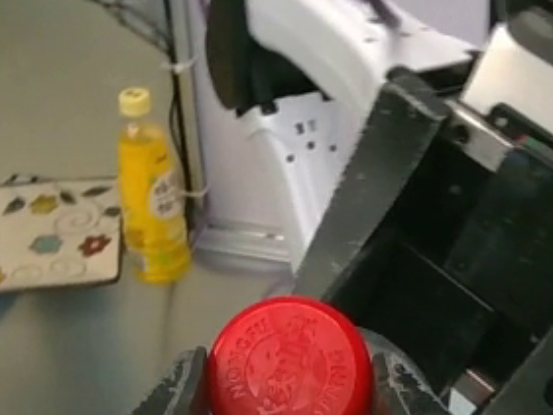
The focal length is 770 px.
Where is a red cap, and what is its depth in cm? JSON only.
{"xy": [288, 364], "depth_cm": 13.2}
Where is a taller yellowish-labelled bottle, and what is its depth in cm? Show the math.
Pixel: (154, 203)
Endpoints: (118, 189), (179, 181)
Size in pixels = √((179 - 118)² + (189 - 181)²) = 62 px
Physical size ≈ 6.2 cm
Distance from the camera = focal length × physical size / size in pixels = 770 × 6.2 / 62 = 77.0 cm
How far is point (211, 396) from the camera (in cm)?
13.4
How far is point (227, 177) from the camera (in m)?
0.91
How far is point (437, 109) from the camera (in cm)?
21.3
